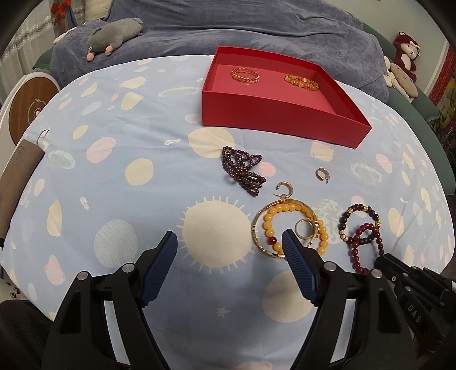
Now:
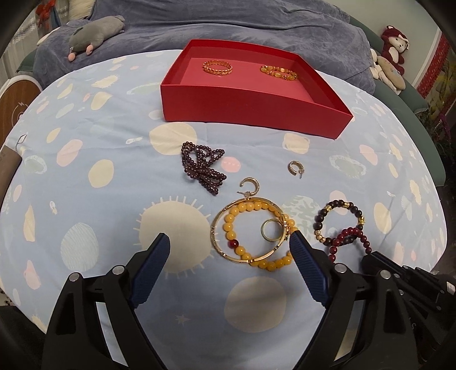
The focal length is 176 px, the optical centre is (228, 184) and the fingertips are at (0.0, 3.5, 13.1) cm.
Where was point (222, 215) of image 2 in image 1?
[262, 215]
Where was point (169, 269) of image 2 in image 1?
[212, 264]
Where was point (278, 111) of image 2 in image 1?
[307, 121]
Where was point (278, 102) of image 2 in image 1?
[308, 113]
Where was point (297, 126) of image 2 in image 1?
[321, 136]
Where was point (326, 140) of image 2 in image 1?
[347, 149]
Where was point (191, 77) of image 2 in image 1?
[221, 84]
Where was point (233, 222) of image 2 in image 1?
[272, 220]
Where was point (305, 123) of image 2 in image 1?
[329, 133]
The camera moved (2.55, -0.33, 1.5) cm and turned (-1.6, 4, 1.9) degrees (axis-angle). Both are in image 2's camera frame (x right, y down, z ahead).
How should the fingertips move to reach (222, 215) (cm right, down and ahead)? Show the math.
Same point in image 1: (262, 215)
Lens distortion: small
Without the rotation = (262, 215) rotated by (1.6, -4, -1.9) degrees = (250, 209)
Shift in x = 250 - 222 = 28 px
Pixels from centre = 250 - 228 = 22 px
Depth = (focal length * move right - pixels from centre * move ahead) / shift = (176 * 2.55 - 22 * 1.5) / 28 = (448.8 - 33) / 28 = 415.8 / 28 = 14.8 cm
Right of the camera = (x - centre x) * depth / focal length = (222 - 228) * 14.8 / 176 = -0.5 cm
Down from the camera = (y - centre y) * depth / focal length = (215 - 184) * 14.8 / 176 = 2.6 cm
From the fingertips = (right, down, depth) - fingertips = (-0.5, 2.6, 14.8) - (0.0, 3.5, 13.1) = (-0.5, -0.9, 1.7) cm
Between the fingers? no
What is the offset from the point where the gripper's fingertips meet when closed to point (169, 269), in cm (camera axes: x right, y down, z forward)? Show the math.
Same point in image 1: (212, 264)
Lens distortion: too large to triangulate
Depth ≈ 11.8 cm
Right of the camera ≈ -4.5 cm
Down from the camera ≈ 6.5 cm
From the fingertips = (right, down, depth) - fingertips = (-4.5, 6.5, 11.8) - (0.0, 3.5, 13.1) = (-4.5, 3.0, -1.3) cm
Between the fingers? no
